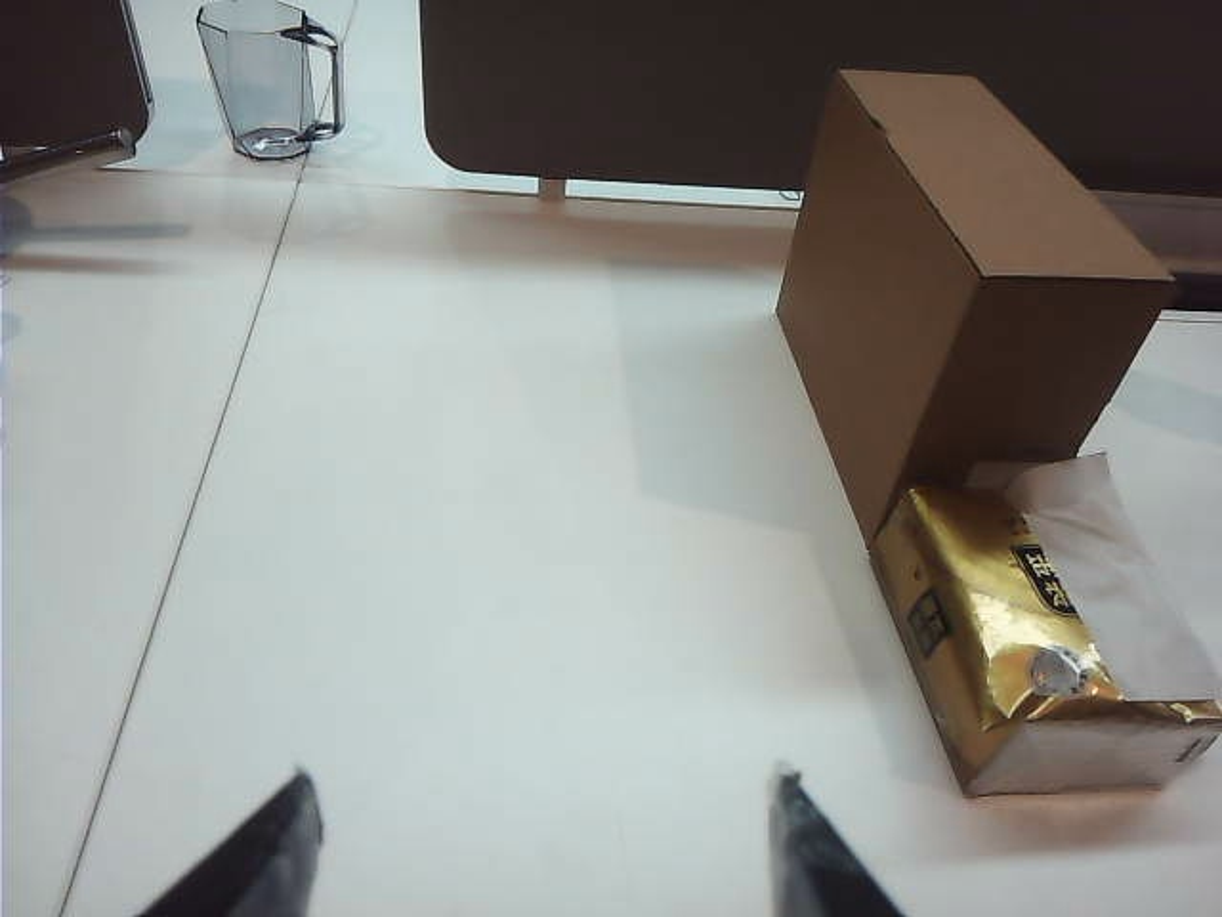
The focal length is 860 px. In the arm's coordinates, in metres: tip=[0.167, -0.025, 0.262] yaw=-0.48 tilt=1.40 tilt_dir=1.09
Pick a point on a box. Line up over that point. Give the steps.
Box: pixel (955, 287)
Where the gripper would land: below the picture
Gap right in the picture ≈ 0.156 m
Gap up in the picture ≈ 0.301 m
Picture right, in the arm's axes = (cos(yaw), sin(yaw)) = (cos(-0.48), sin(-0.48)) = (0.887, -0.462)
Picture up, in the arm's axes = (-sin(yaw), cos(yaw)) = (0.462, 0.887)
Move = gap right × picture right + gap up × picture up = 0.156 × (0.887, -0.462) + 0.301 × (0.462, 0.887) = (0.277, 0.195) m
New position = tip + move = (0.167, -0.025) + (0.277, 0.195) = (0.444, 0.170) m
Distance to move = √(0.277² + 0.195²) = 0.339 m
Lined up to begin with (within 0.02 m)? 0.339 ≥ 0.02, so no
